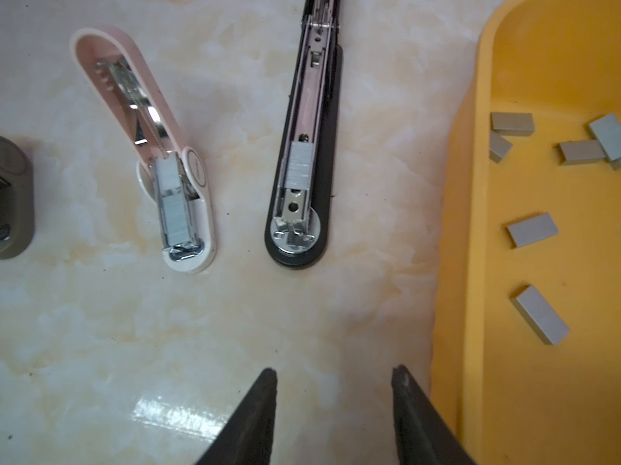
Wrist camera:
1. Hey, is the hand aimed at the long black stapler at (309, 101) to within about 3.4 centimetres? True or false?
false
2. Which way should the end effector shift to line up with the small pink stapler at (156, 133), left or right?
Left for the small pink stapler at (156, 133).
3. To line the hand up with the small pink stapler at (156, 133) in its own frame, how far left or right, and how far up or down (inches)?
You'd move 3.6 inches left and 2.7 inches up.
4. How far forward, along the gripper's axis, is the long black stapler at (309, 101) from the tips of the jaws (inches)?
About 4.1 inches, forward only.
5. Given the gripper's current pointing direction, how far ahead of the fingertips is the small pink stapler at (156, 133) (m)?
Around 0.085 metres forward.
